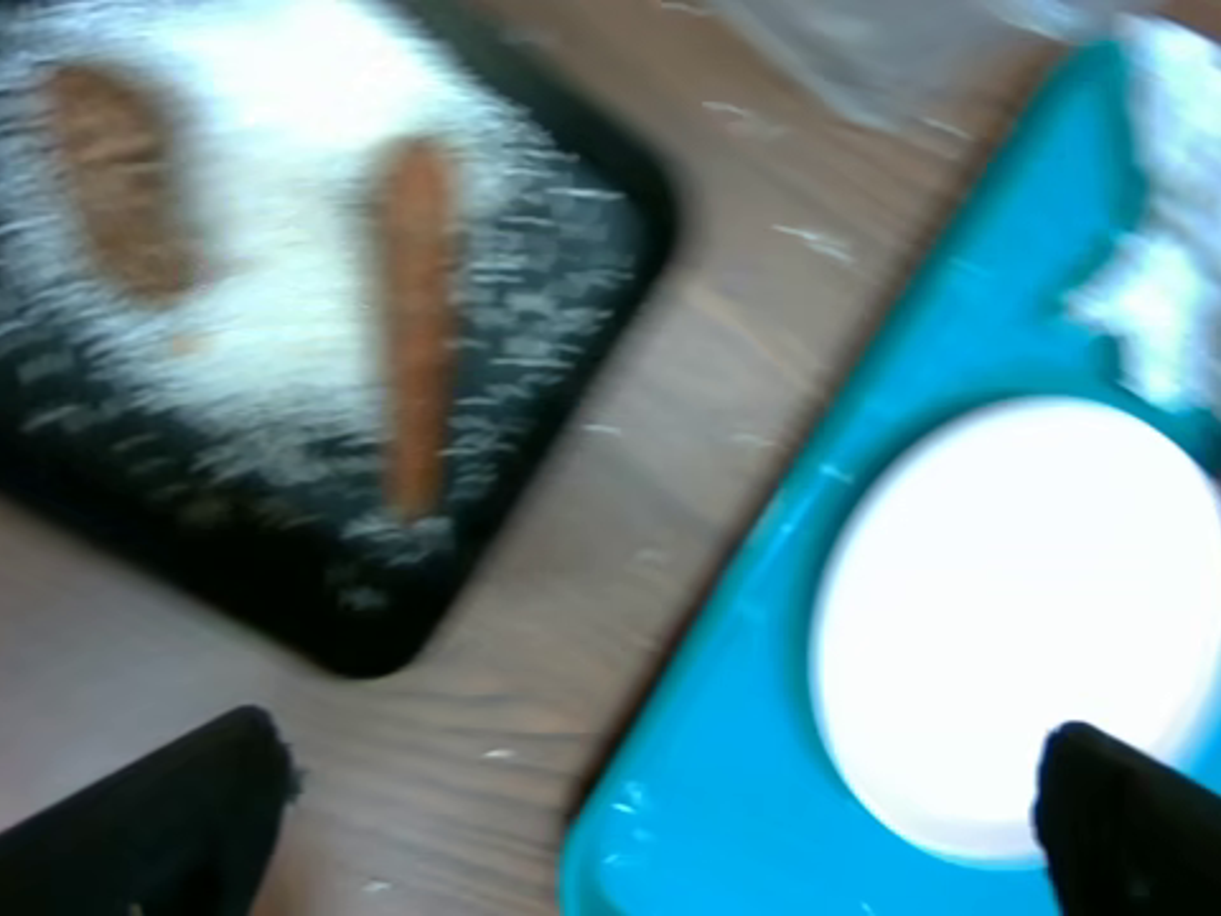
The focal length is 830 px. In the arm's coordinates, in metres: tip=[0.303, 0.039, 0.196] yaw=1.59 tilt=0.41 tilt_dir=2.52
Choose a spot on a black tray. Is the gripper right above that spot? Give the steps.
Black tray: pixel (87, 459)
Where the gripper would land: (516, 482)
Gap right in the image ≈ -0.133 m
Gap up in the image ≈ 0.011 m
Image right, in the arm's axes = (cos(yaw), sin(yaw)) = (cos(1.59), sin(1.59)) = (-0.019, 1.000)
Image up, in the arm's axes = (-sin(yaw), cos(yaw)) = (-1.000, -0.019)
Move = gap right · image right + gap up · image up = -0.133 · (-0.019, 1.000) + 0.011 · (-1.000, -0.019) = (-0.008, -0.133) m
Goal = tip + move = (0.303, 0.039) + (-0.008, -0.133) = (0.295, -0.094) m
Distance to move = √((-0.008)² + (-0.133)²) = 0.133 m
Lined up (within 0.02 m)? 0.133 ≥ 0.02, so no
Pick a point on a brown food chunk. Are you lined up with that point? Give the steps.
Brown food chunk: pixel (110, 123)
Where the gripper would land: (516, 482)
Gap right in the image ≈ -0.111 m
Gap up in the image ≈ 0.106 m
Image right, in the arm's axes = (cos(yaw), sin(yaw)) = (cos(1.59), sin(1.59)) = (-0.019, 1.000)
Image up, in the arm's axes = (-sin(yaw), cos(yaw)) = (-1.000, -0.019)
Move = gap right · image right + gap up · image up = -0.111 · (-0.019, 1.000) + 0.106 · (-1.000, -0.019) = (-0.104, -0.113) m
Goal = tip + move = (0.303, 0.039) + (-0.104, -0.113) = (0.199, -0.074) m
Distance to move = √((-0.104)² + (-0.113)²) = 0.154 m
Lined up (within 0.02 m)? 0.154 ≥ 0.02, so no
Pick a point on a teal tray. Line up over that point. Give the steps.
Teal tray: pixel (726, 828)
Where the gripper would land: (516, 482)
Gap right in the image ≈ 0.080 m
Gap up in the image ≈ -0.142 m
Image right, in the arm's axes = (cos(yaw), sin(yaw)) = (cos(1.59), sin(1.59)) = (-0.019, 1.000)
Image up, in the arm's axes = (-sin(yaw), cos(yaw)) = (-1.000, -0.019)
Move = gap right · image right + gap up · image up = 0.080 · (-0.019, 1.000) + (-0.142) · (-1.000, -0.019) = (0.140, 0.083) m
Goal = tip + move = (0.303, 0.039) + (0.140, 0.083) = (0.443, 0.122) m
Distance to move = √(0.140² + 0.083²) = 0.163 m
Already lined up (within 0.02 m)? 0.163 ≥ 0.02, so no
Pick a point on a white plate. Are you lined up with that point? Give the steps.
White plate: pixel (1026, 611)
Where the gripper would land: (516, 482)
Gap right in the image ≈ 0.206 m
Gap up in the image ≈ -0.058 m
Image right, in the arm's axes = (cos(yaw), sin(yaw)) = (cos(1.59), sin(1.59)) = (-0.019, 1.000)
Image up, in the arm's axes = (-sin(yaw), cos(yaw)) = (-1.000, -0.019)
Move = gap right · image right + gap up · image up = 0.206 · (-0.019, 1.000) + (-0.058) · (-1.000, -0.019) = (0.054, 0.207) m
Goal = tip + move = (0.303, 0.039) + (0.054, 0.207) = (0.357, 0.246) m
Distance to move = √(0.054² + 0.207²) = 0.214 m
Lined up (within 0.02 m)? 0.214 ≥ 0.02, so no
